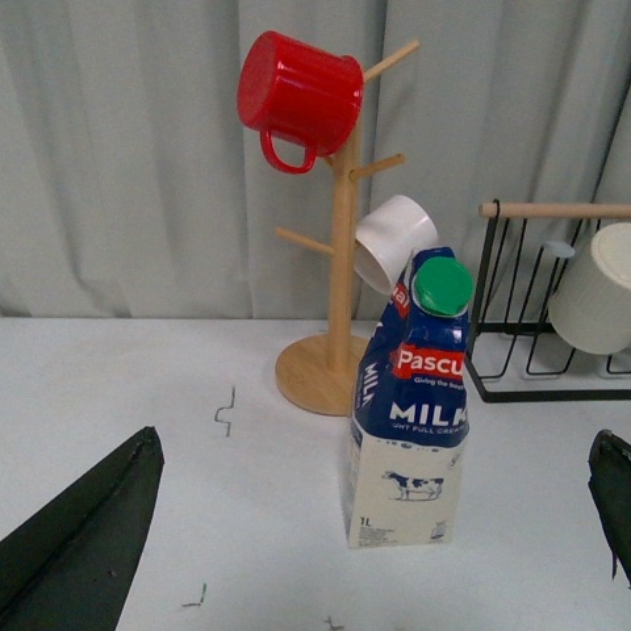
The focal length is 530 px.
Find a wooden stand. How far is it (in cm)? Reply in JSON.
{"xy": [316, 368], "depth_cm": 53.0}
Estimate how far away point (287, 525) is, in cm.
38.6
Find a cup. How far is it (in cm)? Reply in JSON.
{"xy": [299, 95], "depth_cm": 35.1}
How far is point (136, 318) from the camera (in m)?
0.630
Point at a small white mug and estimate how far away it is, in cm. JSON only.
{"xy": [621, 279], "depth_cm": 41.4}
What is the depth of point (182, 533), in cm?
38.0
